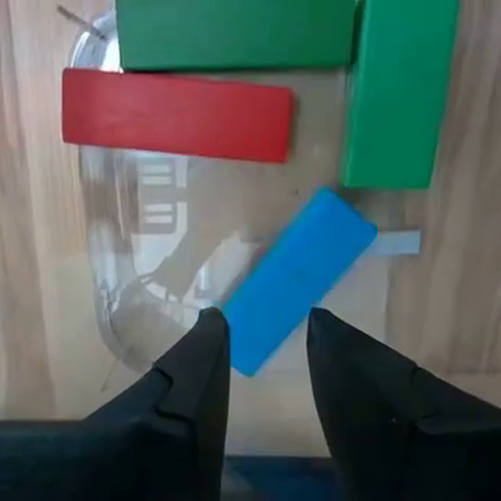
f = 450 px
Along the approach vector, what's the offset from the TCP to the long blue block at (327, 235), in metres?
I'd say 0.057 metres.
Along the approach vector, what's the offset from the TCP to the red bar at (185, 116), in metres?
I'd say 0.058 metres.
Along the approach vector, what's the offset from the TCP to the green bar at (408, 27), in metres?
I'd say 0.058 metres.
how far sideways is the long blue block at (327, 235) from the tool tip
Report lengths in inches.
For the long blue block at (327, 235): 1.0 inches to the right.
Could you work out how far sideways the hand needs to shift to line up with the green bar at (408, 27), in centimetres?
4.6 centimetres to the right or so.
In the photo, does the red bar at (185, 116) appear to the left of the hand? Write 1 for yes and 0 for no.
1
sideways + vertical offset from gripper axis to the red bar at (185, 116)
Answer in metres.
The in-plane displacement from the gripper axis to the red bar at (185, 116) amounts to 0.023 metres to the left and 0.048 metres up.
